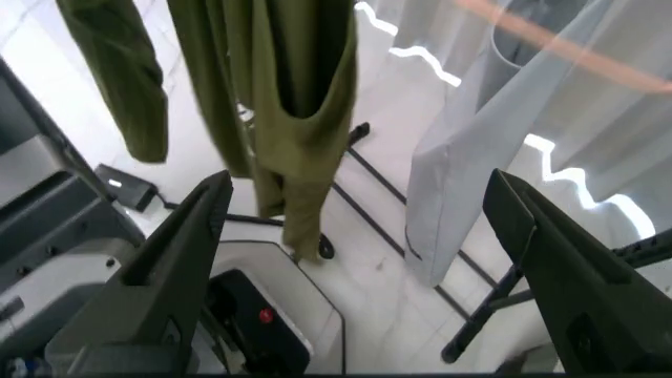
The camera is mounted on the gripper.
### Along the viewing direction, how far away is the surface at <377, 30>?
158.0 cm.

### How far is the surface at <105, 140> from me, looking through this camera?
117.7 cm.

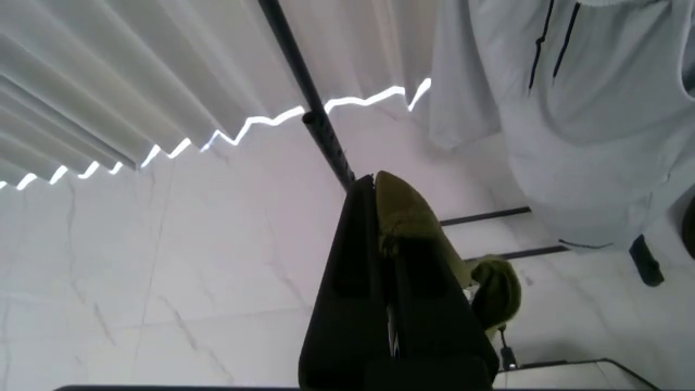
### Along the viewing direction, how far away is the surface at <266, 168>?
147.4 cm.

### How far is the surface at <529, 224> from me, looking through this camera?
111.6 cm.

